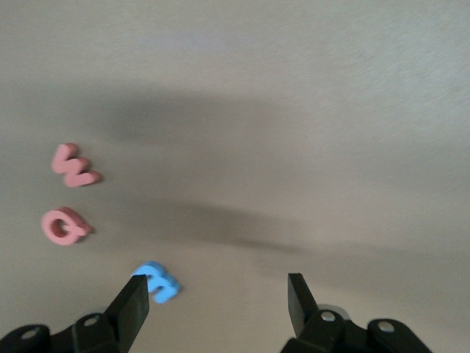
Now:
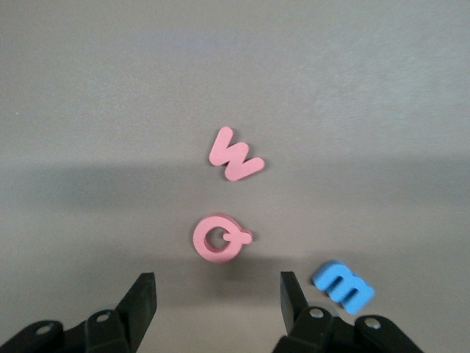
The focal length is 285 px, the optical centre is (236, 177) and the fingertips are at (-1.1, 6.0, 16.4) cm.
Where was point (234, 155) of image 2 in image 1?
[70, 168]
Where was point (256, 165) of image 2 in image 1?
[89, 178]
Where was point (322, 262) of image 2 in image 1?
[140, 261]
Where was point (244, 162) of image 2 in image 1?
[79, 174]
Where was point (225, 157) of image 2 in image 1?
[63, 168]
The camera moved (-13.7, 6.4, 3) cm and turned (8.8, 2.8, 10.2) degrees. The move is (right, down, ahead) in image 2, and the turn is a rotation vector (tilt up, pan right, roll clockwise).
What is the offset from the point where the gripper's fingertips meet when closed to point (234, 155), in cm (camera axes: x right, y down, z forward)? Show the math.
Same point in image 1: (70, 168)
Lens distortion: small
Without the rotation = (70, 168) rotated by (-8.8, -2.8, -10.2) degrees = (53, 244)
Parallax in x = 53 - 234 = -181 px
Pixels from centre = 53 - 236 = -183 px
Depth = (focal length × move right - pixels from centre × move ahead) / parallax = (285 × (-13.7) - (-183) × 3) / (-181) = (-3904.5 - (-549)) / (-181) = -3355.5 / (-181) = 18.5 cm
Right of the camera = (x - centre x) × depth / focal length = (234 - 236) × 18.5 / 285 = -0.1 cm
Down from the camera = (y - centre y) × depth / focal length = (155 - 177) × 18.5 / 285 = -1.4 cm
From the fingertips = (right, down, depth) - fingertips = (-0.1, -1.4, 18.5) - (-1.1, 6.0, 16.4) = (1.0, -7.4, 2.1) cm
If I closed now, would that point be between the fingertips? no
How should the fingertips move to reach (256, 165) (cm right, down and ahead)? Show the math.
Same point in image 1: (89, 178)
Lens distortion: small
Without the rotation = (89, 178) rotated by (-8.8, -2.8, -10.2) degrees = (74, 251)
Parallax in x = 74 - 256 = -182 px
Pixels from centre = 74 - 236 = -162 px
Depth = (focal length × move right - pixels from centre × move ahead) / parallax = (285 × (-13.7) - (-162) × 3) / (-182) = (-3904.5 - (-486)) / (-182) = -3418.5 / (-182) = 18.8 cm
Right of the camera = (x - centre x) × depth / focal length = (256 - 236) × 18.8 / 285 = 1.3 cm
Down from the camera = (y - centre y) × depth / focal length = (165 - 177) × 18.8 / 285 = -0.8 cm
From the fingertips = (right, down, depth) - fingertips = (1.3, -0.8, 18.8) - (-1.1, 6.0, 16.4) = (2.4, -6.8, 2.4) cm
If I closed now, would that point be between the fingertips? no
